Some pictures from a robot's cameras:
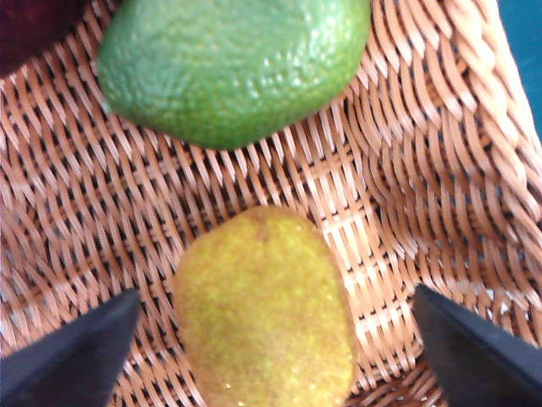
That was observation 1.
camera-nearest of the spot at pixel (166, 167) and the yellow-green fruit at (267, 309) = the yellow-green fruit at (267, 309)
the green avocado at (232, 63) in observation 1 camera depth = 4 inches
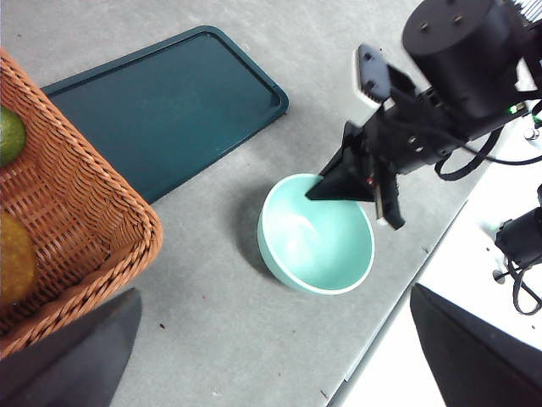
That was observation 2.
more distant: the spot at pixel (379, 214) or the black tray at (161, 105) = the black tray at (161, 105)
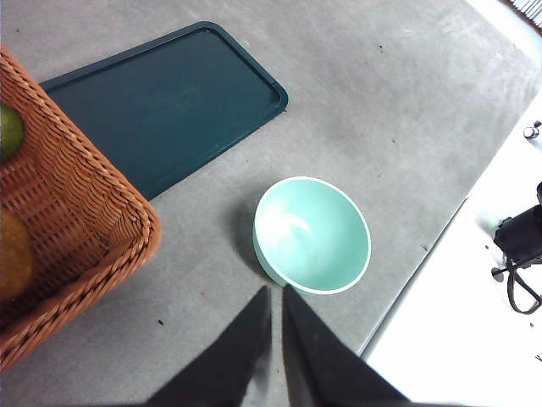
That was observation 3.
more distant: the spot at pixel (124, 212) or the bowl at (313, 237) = the bowl at (313, 237)
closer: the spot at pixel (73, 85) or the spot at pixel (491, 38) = the spot at pixel (73, 85)
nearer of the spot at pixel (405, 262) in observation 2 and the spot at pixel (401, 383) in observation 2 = the spot at pixel (401, 383) in observation 2
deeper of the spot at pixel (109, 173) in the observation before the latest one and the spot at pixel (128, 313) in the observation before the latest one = the spot at pixel (109, 173) in the observation before the latest one
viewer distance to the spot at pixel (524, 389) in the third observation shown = 17 inches
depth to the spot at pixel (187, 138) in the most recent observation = 17 inches
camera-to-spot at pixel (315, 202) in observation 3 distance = 16 inches
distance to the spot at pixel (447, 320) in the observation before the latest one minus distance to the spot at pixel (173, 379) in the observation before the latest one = -9 inches
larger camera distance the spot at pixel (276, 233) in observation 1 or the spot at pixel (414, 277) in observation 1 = the spot at pixel (414, 277) in observation 1
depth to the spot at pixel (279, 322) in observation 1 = 4 inches
